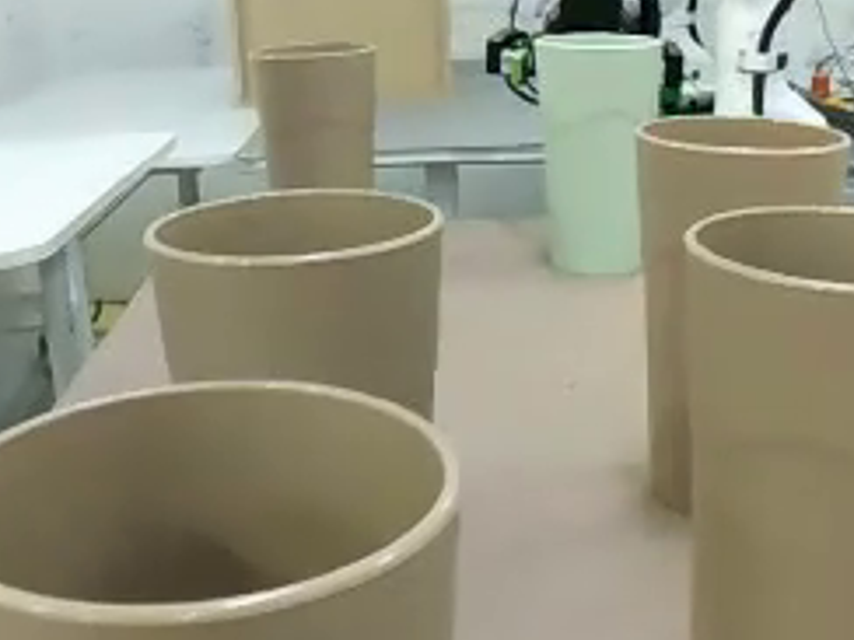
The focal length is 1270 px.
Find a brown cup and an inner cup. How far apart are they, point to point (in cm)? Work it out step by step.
Brown cup: at (313, 285), depth ≈ 33.6 cm
Inner cup: at (827, 250), depth ≈ 35.6 cm
Offset in the image plane ≈ 15.6 cm
Depth offset = 35.6 - 33.6 = 2.0 cm
Total distance = √(offset in the image plane² + depth offset²) = √(15.6² + 2.0²) = 15.7 cm
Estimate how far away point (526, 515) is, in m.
0.54
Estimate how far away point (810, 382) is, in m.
0.30
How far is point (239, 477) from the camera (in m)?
0.25
